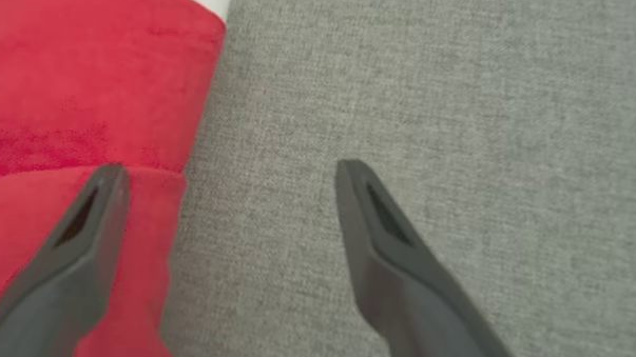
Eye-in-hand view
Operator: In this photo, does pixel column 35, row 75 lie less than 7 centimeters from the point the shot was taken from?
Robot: No
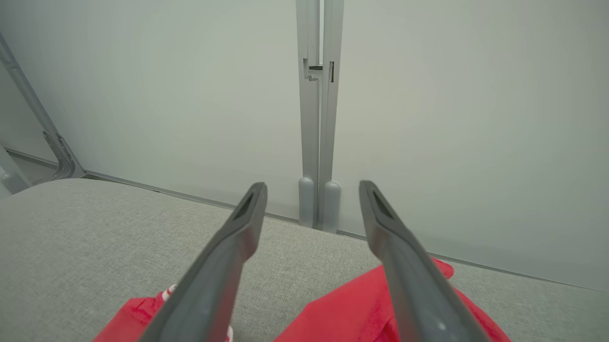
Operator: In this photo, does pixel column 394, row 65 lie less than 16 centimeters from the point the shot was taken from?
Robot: No
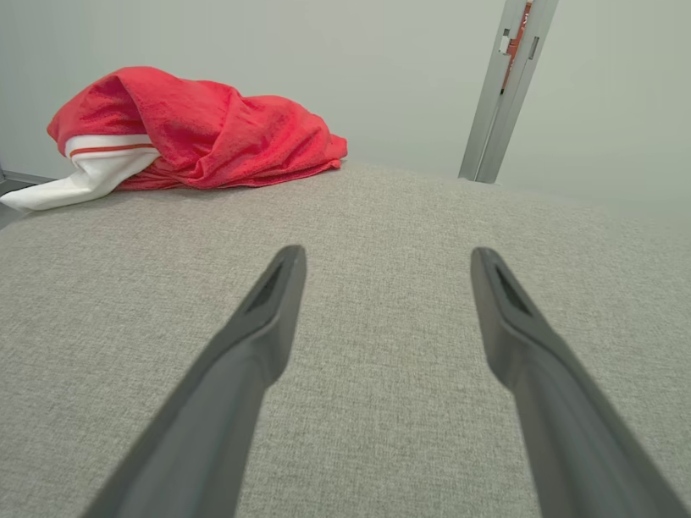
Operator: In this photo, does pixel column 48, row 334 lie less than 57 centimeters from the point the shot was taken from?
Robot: Yes
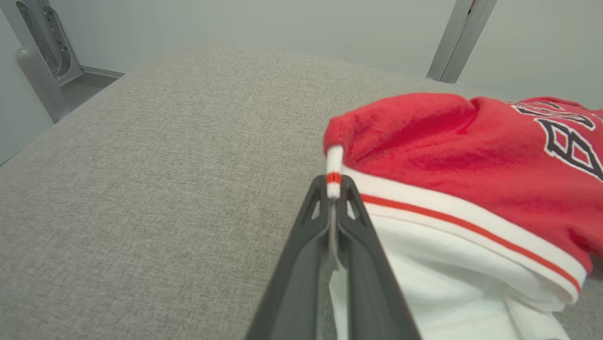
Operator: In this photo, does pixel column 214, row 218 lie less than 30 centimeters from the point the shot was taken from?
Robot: Yes
